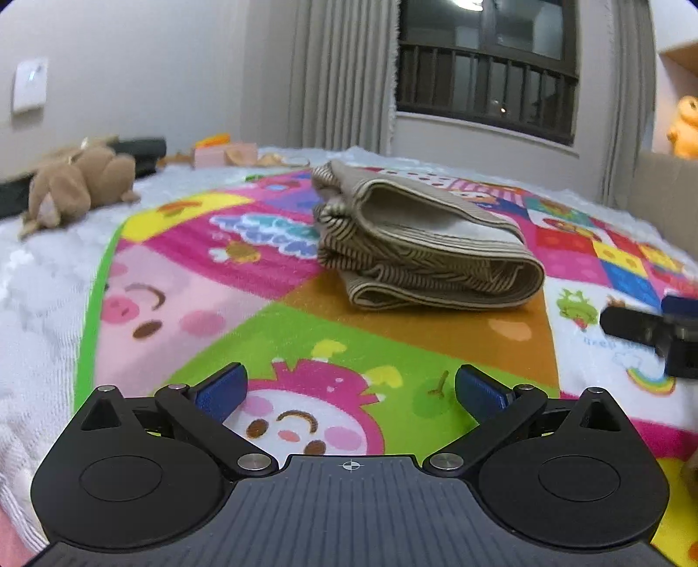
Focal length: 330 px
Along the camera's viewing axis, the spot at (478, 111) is 1823 mm out.
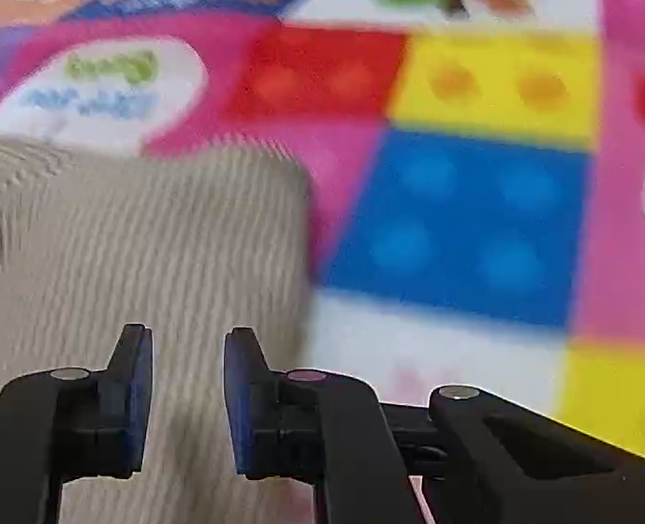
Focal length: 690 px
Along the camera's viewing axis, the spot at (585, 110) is 286 mm out.
